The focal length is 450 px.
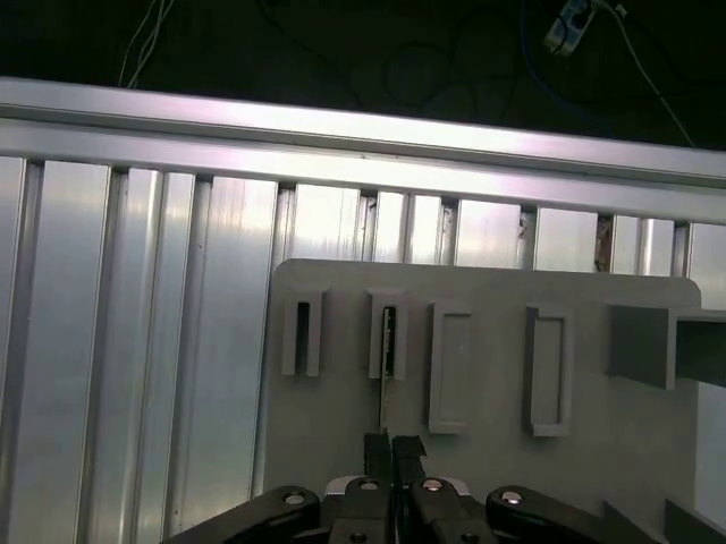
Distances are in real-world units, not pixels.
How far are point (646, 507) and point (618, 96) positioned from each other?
1.137 meters

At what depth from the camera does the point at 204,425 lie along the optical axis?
0.214 m

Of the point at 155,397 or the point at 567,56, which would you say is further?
the point at 567,56

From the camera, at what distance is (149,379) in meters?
0.214

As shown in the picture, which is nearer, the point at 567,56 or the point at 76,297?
the point at 76,297

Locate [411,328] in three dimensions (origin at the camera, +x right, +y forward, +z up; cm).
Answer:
(2.3, 21.0, -2.3)

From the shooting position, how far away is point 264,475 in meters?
0.210

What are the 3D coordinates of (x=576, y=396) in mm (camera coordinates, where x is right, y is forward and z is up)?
(103, 214, -56)

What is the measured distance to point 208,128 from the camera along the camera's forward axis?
21.6cm

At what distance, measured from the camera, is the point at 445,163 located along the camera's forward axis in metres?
0.223

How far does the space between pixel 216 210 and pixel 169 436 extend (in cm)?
11.1

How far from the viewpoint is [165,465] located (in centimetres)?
21.3

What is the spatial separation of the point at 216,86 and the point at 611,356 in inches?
41.67

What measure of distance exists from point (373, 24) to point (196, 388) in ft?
3.499

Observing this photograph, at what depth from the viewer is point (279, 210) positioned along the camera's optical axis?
0.728ft

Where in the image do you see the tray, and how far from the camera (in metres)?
(488,455), 0.211 metres

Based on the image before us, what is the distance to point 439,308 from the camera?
0.667ft
